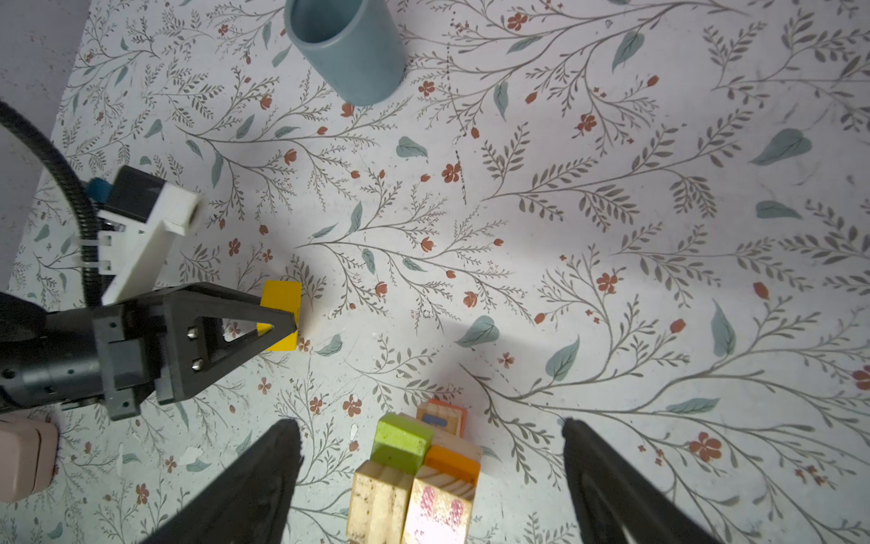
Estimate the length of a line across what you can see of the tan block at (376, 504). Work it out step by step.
True span ~ 2.9 cm
Opposite edges: (351, 499), (406, 511)
Apparent span = sqrt((406 - 351)**2 + (511 - 499)**2) = 56 px
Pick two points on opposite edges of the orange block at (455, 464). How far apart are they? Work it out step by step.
True span ~ 2.8 cm
Opposite edges: (427, 453), (478, 474)
Apparent span = sqrt((478 - 427)**2 + (474 - 453)**2) = 55 px
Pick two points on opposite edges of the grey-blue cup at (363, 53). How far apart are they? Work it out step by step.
True span ~ 8.6 cm
Opposite edges: (302, 53), (404, 53)
Apparent span = 404 - 302 = 102 px
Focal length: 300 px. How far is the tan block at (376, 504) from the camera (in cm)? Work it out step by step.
Distance from the camera = focal length * true span / apparent span = 300 * 2.9 / 56 = 15.5 cm
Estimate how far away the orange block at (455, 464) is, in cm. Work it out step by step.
Distance from the camera = focal length * true span / apparent span = 300 * 2.8 / 55 = 15.3 cm
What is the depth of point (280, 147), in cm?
31.6
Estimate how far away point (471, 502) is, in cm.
14.1
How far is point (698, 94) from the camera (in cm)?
21.3
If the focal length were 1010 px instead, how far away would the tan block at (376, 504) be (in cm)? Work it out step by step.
Distance from the camera = focal length * true span / apparent span = 1010 * 2.9 / 56 = 52.3 cm
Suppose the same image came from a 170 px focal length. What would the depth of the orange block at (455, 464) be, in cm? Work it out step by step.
Distance from the camera = focal length * true span / apparent span = 170 * 2.8 / 55 = 8.7 cm
